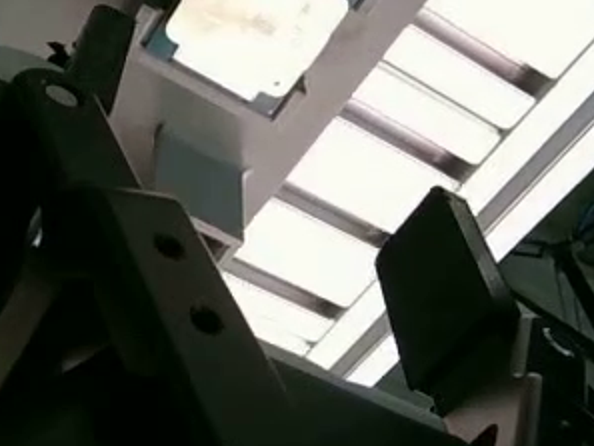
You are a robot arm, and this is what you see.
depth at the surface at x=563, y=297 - 1324 mm
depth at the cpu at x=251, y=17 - 226 mm
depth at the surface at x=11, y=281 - 100 mm
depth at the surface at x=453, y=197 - 151 mm
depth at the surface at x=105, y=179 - 95 mm
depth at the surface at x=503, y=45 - 263 mm
